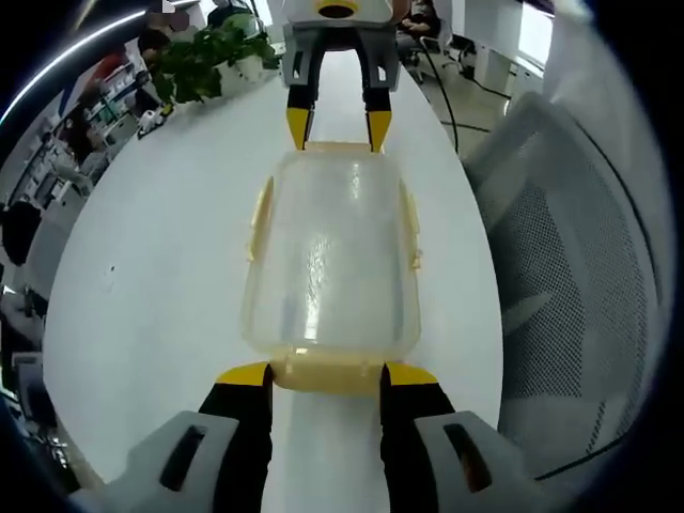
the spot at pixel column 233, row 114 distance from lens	17.2 in
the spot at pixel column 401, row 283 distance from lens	6.8 in
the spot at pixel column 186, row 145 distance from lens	16.1 in
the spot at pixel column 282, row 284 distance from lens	6.8 in
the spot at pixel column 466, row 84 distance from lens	82.6 in
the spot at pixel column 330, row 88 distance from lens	17.0 in
